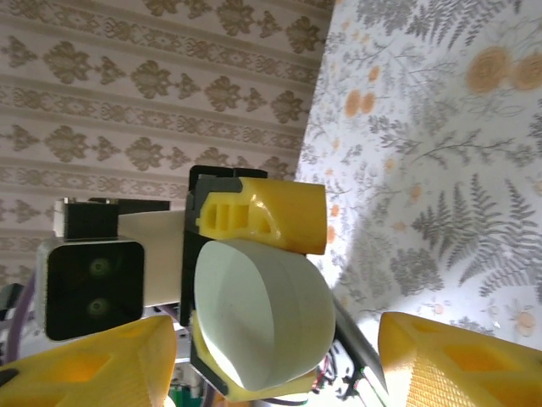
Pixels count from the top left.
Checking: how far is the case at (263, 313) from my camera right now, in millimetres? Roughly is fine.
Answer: 86
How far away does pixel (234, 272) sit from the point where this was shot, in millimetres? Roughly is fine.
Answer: 100
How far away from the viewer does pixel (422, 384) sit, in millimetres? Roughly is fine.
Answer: 68
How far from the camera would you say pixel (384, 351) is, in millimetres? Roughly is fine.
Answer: 89
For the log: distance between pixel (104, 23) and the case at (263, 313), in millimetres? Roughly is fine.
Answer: 643
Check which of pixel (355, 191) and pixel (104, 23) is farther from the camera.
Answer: pixel (104, 23)
